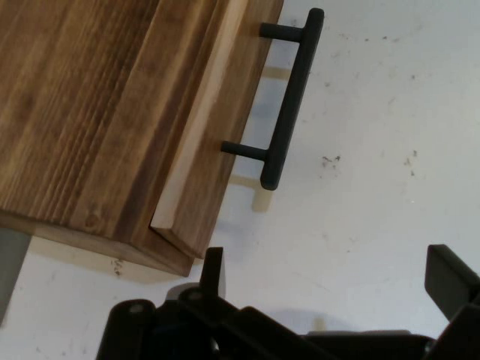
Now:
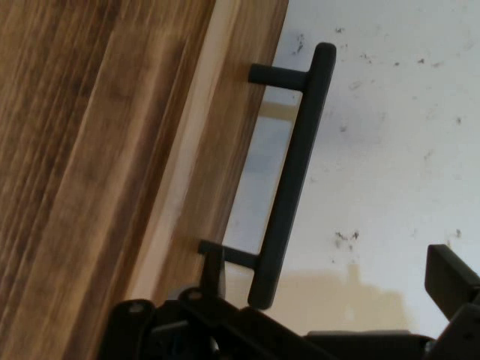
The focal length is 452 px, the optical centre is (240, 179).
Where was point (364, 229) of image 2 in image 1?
[345, 152]
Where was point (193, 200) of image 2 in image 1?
[222, 100]
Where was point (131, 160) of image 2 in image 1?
[183, 58]
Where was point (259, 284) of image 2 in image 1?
[268, 169]
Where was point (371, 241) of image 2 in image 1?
[350, 162]
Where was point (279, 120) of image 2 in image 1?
[277, 79]
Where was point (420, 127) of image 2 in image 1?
[384, 81]
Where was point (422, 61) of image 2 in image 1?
[385, 37]
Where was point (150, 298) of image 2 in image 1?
[194, 153]
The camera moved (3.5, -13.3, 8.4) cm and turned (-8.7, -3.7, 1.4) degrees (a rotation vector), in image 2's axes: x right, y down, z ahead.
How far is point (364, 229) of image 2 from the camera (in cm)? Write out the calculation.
Same point in image 1: (345, 152)
Lens distortion: small
With the camera's turn undone = (345, 152) rotated by (8.7, 3.7, -1.4) degrees = (377, 78)
Shift in y = 78 - 229 = -151 px
Pixels from centre = 78 - 179 = -101 px
Depth = (focal length · move down - pixels from centre · move ahead) / shift = (452 · (-13.3) - (-101) · 8.4) / (-151) = (-6011.6 - (-848.4)) / (-151) = -5163.2 / (-151) = 34.2 cm
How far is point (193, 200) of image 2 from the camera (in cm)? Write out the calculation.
Same point in image 1: (222, 100)
Lens distortion: small
With the camera's turn undone = (222, 100) rotated by (8.7, 3.7, -1.4) degrees = (248, 27)
Shift in y = 27 - 200 = -173 px
Pixels from centre = 27 - 179 = -152 px
Depth = (focal length · move down - pixels from centre · move ahead) / shift = (452 · (-13.3) - (-152) · 8.4) / (-173) = (-6011.6 - (-1276.8)) / (-173) = -4734.8 / (-173) = 27.4 cm
